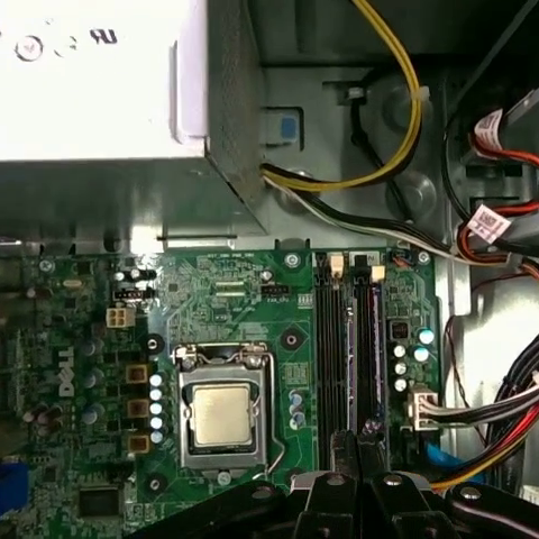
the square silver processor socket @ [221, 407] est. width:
3.1 cm
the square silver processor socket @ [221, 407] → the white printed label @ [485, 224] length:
16.0 cm
